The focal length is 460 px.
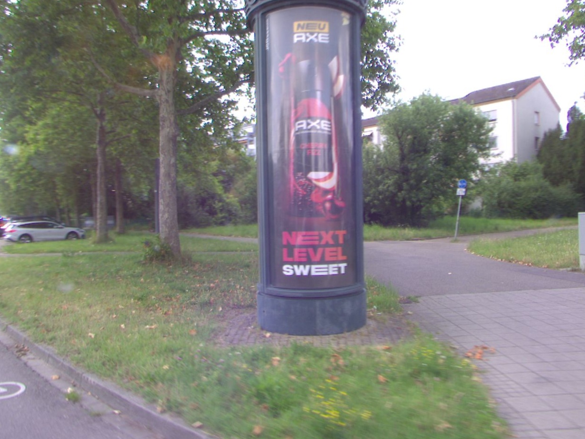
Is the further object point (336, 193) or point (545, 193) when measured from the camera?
point (545, 193)

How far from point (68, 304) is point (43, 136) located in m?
24.4

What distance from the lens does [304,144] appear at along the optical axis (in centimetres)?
579

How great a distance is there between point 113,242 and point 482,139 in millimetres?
22716

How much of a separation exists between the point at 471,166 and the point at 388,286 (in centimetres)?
2017

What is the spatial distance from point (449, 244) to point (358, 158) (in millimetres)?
15682

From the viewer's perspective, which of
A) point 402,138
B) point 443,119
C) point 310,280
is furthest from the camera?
point 443,119

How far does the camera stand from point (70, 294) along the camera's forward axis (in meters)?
8.54

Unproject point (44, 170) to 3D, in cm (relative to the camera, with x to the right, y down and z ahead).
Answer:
(-1762, -331, 3315)

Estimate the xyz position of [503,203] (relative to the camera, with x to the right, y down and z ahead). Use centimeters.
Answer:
(1749, -125, 3805)

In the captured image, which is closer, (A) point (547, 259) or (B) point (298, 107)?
(B) point (298, 107)

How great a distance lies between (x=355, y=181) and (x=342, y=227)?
0.61 meters

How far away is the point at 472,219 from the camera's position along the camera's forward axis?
34.0 meters

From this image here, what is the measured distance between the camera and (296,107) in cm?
585

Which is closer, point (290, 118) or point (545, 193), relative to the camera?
point (290, 118)

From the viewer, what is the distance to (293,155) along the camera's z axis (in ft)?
19.1

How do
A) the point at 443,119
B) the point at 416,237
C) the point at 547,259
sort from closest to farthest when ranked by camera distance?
1. the point at 547,259
2. the point at 416,237
3. the point at 443,119

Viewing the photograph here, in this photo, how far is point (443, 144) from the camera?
29.7 m

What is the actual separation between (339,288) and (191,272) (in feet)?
20.4

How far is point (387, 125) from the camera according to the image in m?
26.3

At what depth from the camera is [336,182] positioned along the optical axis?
586 centimetres

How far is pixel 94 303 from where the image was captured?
25.3 ft

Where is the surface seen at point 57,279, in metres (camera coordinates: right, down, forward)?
(-5.23, 1.29, 10.39)
